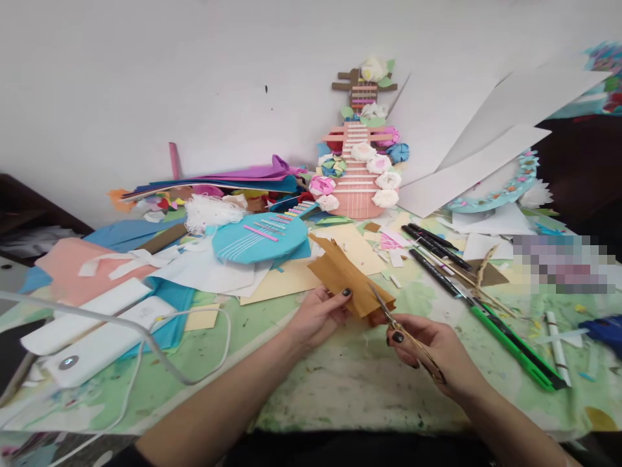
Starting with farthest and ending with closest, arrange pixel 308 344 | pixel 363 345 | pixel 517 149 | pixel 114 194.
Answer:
pixel 114 194 → pixel 517 149 → pixel 363 345 → pixel 308 344

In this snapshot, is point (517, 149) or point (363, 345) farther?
point (517, 149)

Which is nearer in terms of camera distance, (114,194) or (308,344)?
(308,344)

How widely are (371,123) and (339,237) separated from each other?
424 mm

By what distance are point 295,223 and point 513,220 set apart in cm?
57.6

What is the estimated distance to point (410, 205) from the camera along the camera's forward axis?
1.930 feet

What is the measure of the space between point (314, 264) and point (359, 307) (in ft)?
0.354

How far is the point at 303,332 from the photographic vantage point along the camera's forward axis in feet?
0.875

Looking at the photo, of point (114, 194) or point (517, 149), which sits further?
point (114, 194)

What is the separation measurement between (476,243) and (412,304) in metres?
0.264

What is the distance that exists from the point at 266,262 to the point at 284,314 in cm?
15.0

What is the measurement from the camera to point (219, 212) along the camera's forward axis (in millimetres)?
544

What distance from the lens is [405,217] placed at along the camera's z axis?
0.557 meters

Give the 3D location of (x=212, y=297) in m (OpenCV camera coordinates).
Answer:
(-0.190, 0.166, 0.421)

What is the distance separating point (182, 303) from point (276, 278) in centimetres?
17.8

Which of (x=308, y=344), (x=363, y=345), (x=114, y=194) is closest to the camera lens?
(x=308, y=344)

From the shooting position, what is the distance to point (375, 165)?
529 millimetres

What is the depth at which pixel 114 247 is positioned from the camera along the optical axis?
0.601 meters

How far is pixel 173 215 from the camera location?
0.687 metres

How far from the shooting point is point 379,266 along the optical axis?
0.426 meters

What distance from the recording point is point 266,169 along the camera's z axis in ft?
2.086

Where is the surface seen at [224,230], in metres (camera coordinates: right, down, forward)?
(-0.214, -0.010, 0.540)

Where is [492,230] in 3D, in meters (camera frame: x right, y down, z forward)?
(0.462, -0.010, 0.468)
